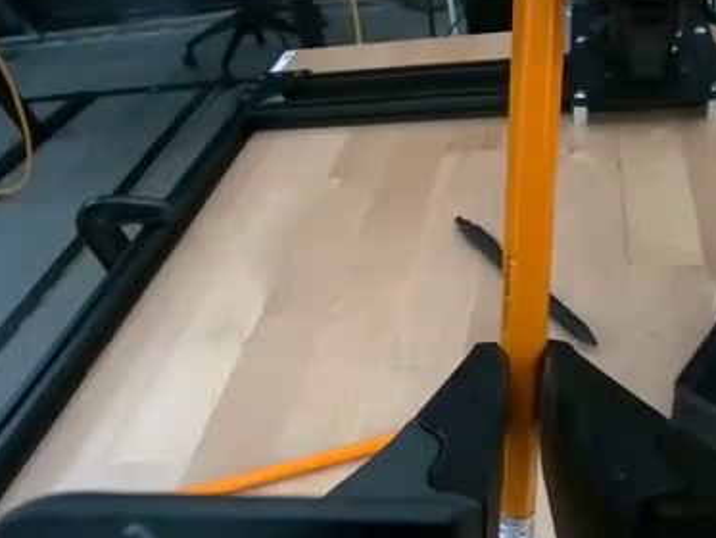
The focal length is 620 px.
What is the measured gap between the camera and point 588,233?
1.322ft

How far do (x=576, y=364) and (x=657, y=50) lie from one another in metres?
0.462

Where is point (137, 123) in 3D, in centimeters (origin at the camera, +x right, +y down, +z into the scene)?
(-90.0, -60.5, 275.1)

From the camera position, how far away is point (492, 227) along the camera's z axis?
43.3 centimetres

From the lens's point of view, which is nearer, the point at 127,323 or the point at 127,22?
the point at 127,323

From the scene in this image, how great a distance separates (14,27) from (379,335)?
4058 millimetres

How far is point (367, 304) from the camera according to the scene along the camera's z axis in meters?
0.410

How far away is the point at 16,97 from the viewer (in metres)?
2.667

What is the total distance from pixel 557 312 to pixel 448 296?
72 millimetres

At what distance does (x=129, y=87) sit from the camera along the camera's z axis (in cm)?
304.3

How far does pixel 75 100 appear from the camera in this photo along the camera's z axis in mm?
3031

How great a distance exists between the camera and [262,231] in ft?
1.633

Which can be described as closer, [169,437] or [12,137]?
[169,437]

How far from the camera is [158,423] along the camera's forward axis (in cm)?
38.2

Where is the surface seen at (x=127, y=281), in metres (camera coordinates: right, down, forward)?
(-0.162, 0.009, 0.476)

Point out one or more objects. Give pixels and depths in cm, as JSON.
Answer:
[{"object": "orange pencil", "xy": [530, 141], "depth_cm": 8.8}, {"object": "black pen", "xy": [569, 317], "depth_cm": 34.8}]

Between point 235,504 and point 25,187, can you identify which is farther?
point 25,187

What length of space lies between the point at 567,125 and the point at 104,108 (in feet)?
9.270
